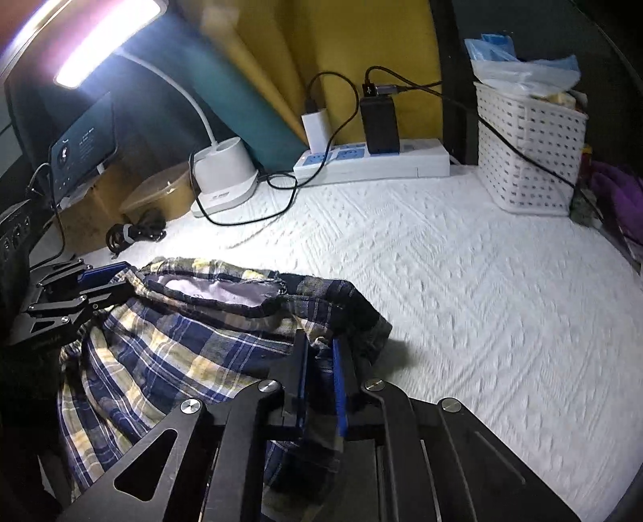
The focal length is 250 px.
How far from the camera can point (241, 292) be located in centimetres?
14.1

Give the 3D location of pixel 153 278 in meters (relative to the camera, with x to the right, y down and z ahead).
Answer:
(-0.128, 0.003, 0.160)

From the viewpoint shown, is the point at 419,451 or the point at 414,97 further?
the point at 414,97

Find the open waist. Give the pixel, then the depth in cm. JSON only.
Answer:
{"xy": [212, 289], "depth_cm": 14.6}

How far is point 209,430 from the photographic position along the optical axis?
60 millimetres

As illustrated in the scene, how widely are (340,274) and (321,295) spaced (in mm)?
68

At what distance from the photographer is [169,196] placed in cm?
31.1

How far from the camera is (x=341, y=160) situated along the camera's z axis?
267 millimetres

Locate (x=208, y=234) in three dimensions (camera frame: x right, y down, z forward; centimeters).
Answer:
(-13.7, -5.0, 28.2)

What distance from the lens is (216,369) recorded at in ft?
0.40

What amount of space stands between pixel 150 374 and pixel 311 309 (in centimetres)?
11.5

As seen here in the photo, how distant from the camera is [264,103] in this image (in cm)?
24.4

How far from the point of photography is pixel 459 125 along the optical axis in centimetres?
22.0

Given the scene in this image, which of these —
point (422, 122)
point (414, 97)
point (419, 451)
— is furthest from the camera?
point (422, 122)

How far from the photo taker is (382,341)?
131 mm

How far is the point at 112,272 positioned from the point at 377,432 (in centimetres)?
24.7

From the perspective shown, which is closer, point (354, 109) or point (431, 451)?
point (431, 451)
